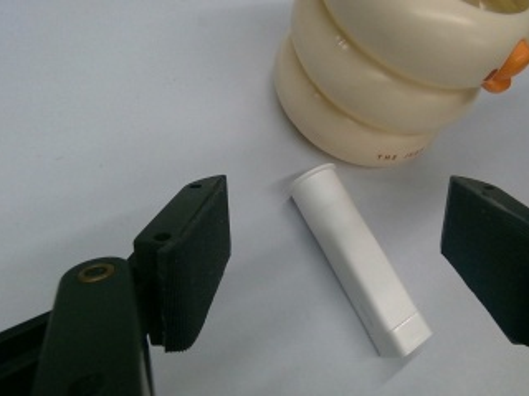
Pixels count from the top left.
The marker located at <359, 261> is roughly 0.023 meters across.
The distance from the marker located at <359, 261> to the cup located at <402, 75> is 0.078 meters.
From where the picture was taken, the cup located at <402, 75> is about 0.142 meters away.
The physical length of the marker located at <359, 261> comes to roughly 0.087 meters.
